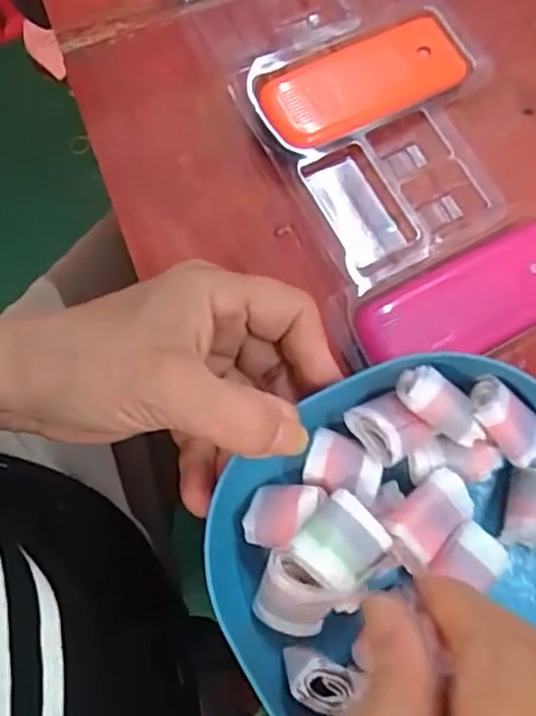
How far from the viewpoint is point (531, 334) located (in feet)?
0.967

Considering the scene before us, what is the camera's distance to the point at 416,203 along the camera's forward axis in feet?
1.067

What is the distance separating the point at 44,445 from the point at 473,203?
0.285 meters

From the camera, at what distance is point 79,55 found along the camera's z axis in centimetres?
35.4

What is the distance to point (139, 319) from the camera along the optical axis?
0.220 metres

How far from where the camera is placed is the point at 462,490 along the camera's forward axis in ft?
0.747

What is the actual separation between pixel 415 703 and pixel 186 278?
148mm

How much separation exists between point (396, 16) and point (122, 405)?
0.255m

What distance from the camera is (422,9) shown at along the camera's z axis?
33.8 centimetres

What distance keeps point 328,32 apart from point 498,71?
8.9cm

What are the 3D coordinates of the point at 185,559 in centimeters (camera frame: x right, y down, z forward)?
(-6.6, 16.0, 51.0)

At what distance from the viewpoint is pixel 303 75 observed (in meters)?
0.328

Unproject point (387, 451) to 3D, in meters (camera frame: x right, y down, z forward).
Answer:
(0.041, 0.033, 0.227)

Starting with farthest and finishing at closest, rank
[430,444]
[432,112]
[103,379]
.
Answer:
[432,112] → [430,444] → [103,379]

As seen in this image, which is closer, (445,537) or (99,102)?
(445,537)

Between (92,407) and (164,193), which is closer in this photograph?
(92,407)

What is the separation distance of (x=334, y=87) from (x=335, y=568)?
0.233 m

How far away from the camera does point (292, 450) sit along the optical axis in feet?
0.739

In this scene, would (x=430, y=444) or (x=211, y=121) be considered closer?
(x=430, y=444)

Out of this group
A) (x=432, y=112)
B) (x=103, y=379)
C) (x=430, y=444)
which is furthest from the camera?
(x=432, y=112)

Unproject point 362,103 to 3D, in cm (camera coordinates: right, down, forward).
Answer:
(4.6, -12.5, 32.4)

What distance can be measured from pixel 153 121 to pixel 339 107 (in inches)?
3.79

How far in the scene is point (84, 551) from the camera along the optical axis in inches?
13.32
